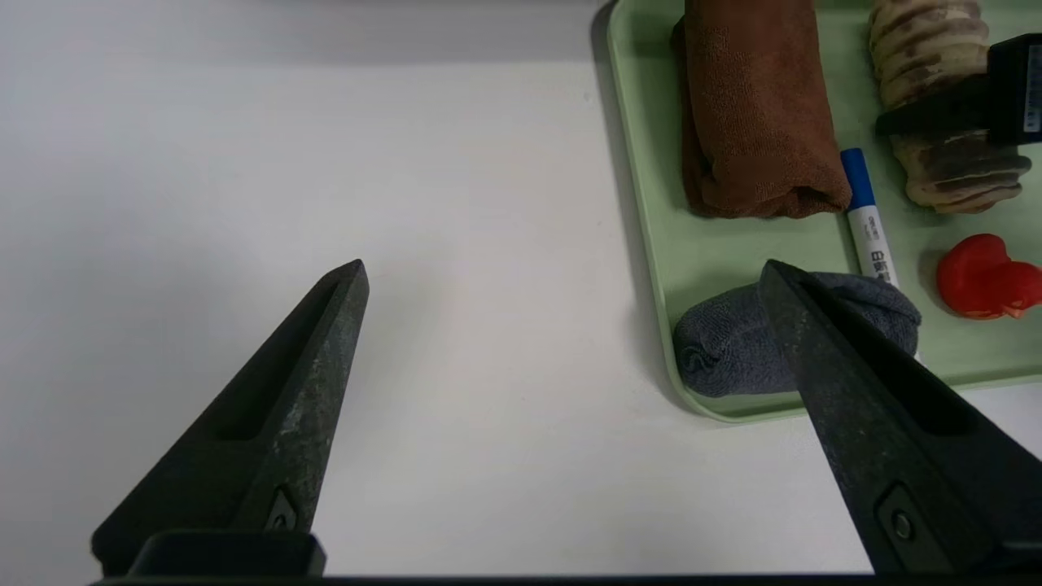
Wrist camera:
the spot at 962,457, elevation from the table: 0.21 meters
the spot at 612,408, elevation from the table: 0.00 meters
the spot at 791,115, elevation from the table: 0.05 meters
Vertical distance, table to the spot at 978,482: 0.21 meters
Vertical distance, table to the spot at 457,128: 0.00 meters
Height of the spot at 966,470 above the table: 0.21 meters
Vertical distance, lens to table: 0.27 meters
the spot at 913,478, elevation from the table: 0.21 meters
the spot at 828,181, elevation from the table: 0.05 meters
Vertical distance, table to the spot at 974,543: 0.22 meters
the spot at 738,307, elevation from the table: 0.05 meters
